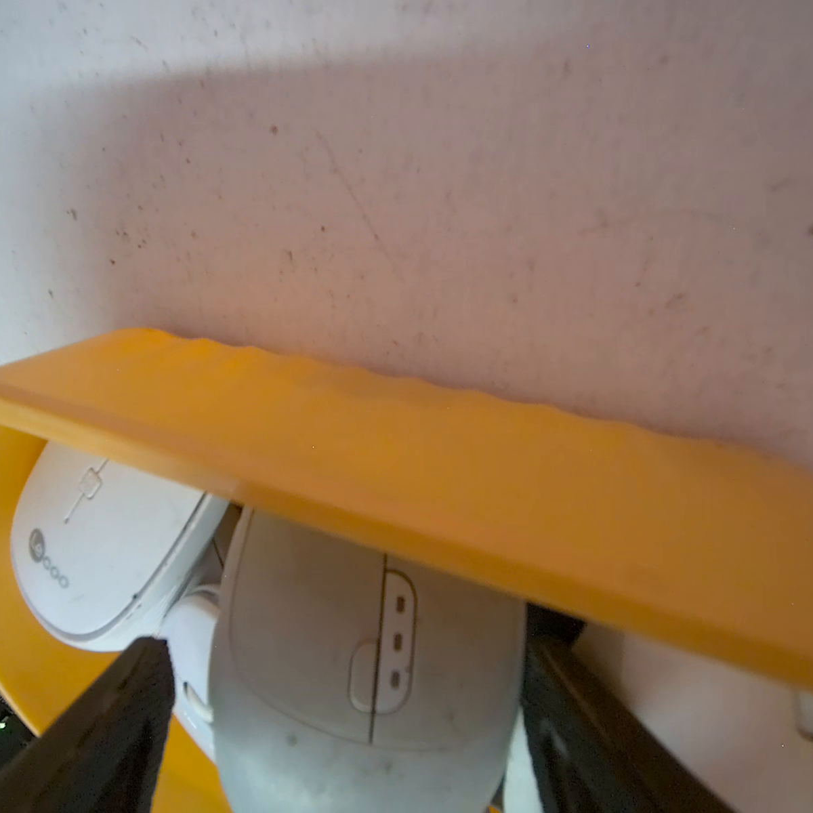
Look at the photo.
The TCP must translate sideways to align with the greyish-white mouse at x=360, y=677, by 1 mm to the left.
